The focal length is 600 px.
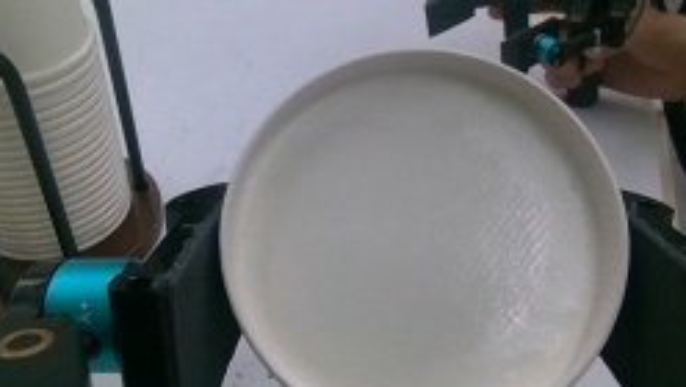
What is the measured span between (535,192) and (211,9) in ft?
1.632

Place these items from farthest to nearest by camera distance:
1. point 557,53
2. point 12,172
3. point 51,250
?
point 557,53, point 51,250, point 12,172

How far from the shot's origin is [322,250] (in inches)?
3.28

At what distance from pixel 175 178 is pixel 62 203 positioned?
93mm

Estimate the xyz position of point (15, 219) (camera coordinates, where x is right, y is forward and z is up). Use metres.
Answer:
(-0.146, 0.271, -0.012)

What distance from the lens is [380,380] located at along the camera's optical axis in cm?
7.7

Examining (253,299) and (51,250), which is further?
(51,250)

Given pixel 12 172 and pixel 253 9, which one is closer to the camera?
pixel 12 172

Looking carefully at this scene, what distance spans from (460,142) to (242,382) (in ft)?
0.669

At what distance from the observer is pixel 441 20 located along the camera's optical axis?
41.8 cm

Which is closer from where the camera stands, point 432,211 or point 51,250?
point 432,211

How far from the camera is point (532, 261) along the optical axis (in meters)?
0.082

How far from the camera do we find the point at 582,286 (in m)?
0.080

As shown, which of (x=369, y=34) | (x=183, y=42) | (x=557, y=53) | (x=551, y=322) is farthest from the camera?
(x=369, y=34)

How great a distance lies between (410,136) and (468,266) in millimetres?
20

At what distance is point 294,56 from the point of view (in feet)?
1.587

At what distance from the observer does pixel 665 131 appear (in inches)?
17.72

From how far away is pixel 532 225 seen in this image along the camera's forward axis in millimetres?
83

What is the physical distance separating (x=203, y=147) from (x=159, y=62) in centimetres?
11.4

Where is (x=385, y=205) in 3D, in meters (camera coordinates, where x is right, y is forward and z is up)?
(0.006, 0.084, -0.002)

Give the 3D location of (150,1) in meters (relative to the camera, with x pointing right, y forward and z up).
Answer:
(-0.168, 0.535, 0.168)

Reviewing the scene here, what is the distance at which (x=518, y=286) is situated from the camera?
8.1 cm
